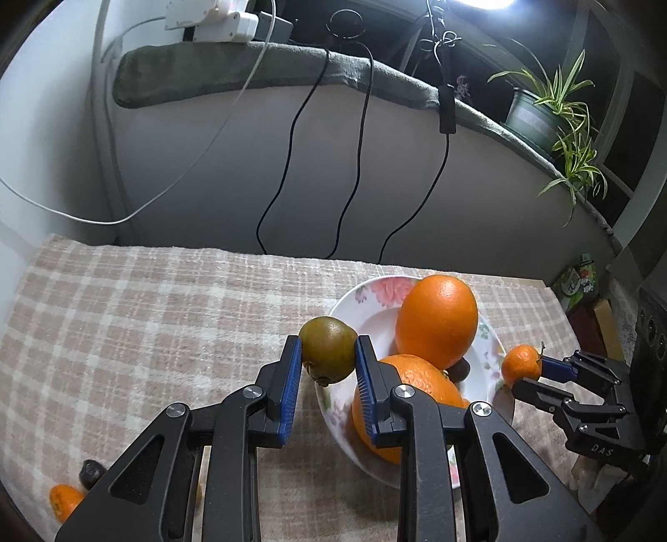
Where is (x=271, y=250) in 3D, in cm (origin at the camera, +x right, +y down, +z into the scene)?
(-9.5, -4.5, 41.7)

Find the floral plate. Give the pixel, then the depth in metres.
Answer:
[367, 292], 0.203 metres

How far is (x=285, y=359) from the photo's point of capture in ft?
0.327

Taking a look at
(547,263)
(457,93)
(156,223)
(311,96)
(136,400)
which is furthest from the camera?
(457,93)

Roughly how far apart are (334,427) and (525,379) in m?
0.141

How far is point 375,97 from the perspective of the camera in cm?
25.1

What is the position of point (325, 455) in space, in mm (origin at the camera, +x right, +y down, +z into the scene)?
(-2, 117, 140)

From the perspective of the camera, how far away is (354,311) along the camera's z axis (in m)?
0.191

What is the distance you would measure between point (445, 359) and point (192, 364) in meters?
0.179

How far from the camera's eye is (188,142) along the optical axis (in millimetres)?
267

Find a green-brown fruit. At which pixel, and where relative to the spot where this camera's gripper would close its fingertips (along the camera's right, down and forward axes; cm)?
(327, 355), offset (0.0, 0.0, -1.8)

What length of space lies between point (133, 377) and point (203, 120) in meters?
0.292

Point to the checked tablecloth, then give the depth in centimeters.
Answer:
(146, 325), 16.2 centimeters

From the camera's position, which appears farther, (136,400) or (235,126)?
(235,126)

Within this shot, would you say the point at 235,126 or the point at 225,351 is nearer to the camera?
the point at 225,351

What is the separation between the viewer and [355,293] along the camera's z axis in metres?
0.195

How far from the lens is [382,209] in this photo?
37.6 centimetres

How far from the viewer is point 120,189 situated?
0.294 meters

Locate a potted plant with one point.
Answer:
(555, 113)

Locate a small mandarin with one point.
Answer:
(65, 500)

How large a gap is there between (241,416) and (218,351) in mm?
118

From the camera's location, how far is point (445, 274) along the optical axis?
301mm
